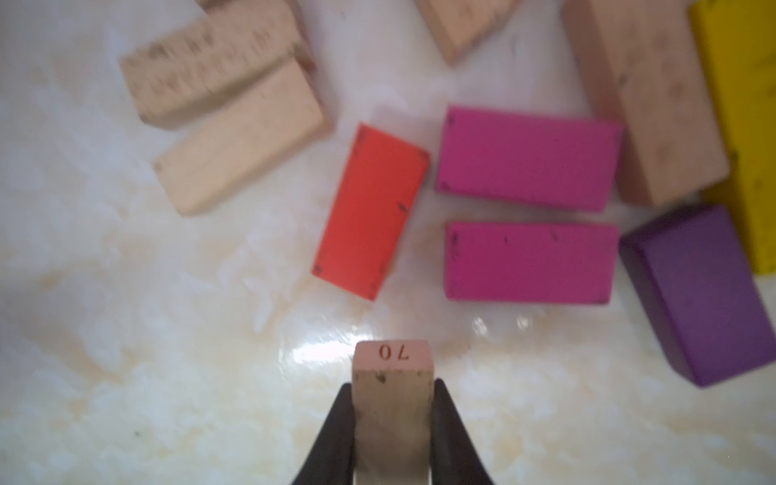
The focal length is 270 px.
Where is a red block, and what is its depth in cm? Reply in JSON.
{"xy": [371, 209], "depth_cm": 10.7}
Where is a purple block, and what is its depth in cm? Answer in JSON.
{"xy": [701, 294], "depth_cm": 9.7}
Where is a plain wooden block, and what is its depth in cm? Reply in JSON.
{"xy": [393, 403], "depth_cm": 7.2}
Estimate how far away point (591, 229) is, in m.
0.10
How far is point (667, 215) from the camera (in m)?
0.10
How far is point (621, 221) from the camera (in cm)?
11.0
